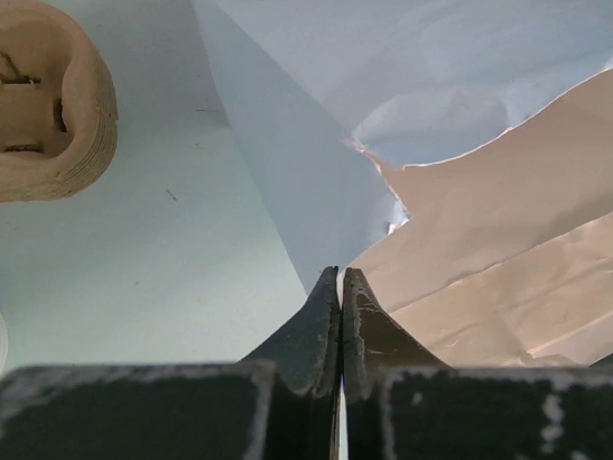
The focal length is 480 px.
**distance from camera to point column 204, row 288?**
approx. 0.344 meters

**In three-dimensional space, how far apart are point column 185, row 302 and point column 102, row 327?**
approx. 0.055 meters

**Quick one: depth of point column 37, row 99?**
approx. 0.311 meters

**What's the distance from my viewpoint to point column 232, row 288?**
approx. 0.346 meters

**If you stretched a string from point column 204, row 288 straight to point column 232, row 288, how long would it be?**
approx. 0.019 meters

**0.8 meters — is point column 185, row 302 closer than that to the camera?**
yes

